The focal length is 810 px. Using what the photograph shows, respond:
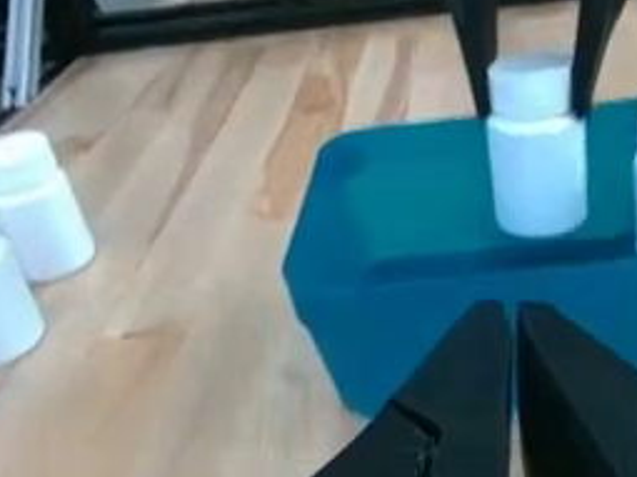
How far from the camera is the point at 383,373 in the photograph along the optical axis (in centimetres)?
30.2

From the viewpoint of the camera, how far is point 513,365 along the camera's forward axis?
3.42 inches

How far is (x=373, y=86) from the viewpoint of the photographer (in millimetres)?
609

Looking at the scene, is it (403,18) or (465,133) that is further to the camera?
(403,18)

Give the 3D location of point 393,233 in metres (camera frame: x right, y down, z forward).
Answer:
(0.038, -0.003, 0.404)

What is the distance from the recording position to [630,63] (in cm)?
55.6

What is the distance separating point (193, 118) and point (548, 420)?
0.563 metres

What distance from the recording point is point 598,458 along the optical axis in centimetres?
6.4

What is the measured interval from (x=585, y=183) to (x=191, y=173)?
0.917 feet

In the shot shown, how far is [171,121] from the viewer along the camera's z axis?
62.3 cm

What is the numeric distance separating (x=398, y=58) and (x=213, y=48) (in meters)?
0.194

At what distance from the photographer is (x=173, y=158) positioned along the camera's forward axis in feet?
1.853

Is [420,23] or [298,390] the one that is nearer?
[298,390]

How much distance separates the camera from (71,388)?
1.231 ft

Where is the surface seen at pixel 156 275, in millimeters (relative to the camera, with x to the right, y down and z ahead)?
(-81, 19, 440)

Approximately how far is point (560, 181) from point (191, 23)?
20.67 inches

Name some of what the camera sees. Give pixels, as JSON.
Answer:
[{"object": "basket", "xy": [408, 270]}]

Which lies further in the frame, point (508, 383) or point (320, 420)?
point (320, 420)
